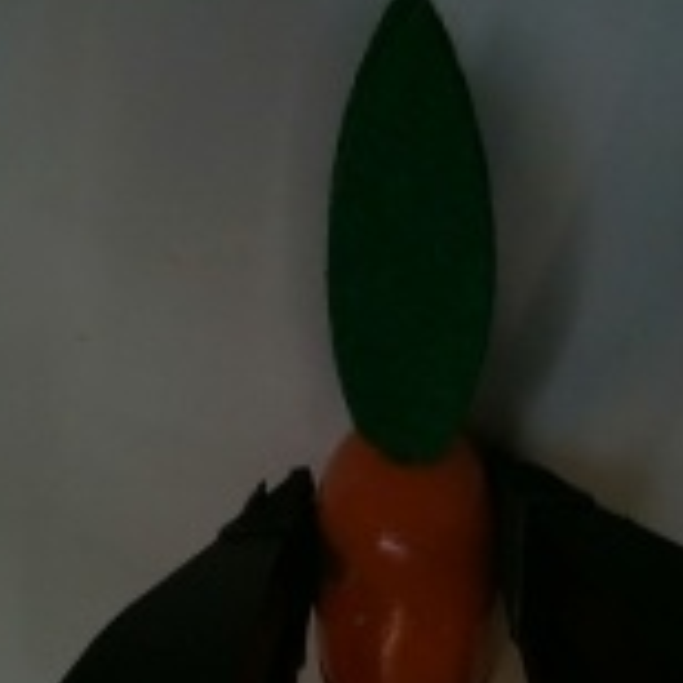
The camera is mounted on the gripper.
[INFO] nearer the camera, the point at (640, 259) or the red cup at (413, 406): Red cup not found.
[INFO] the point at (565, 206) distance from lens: 5.8 inches.
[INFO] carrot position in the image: (410, 516)
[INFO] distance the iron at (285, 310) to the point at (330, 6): Not visible.
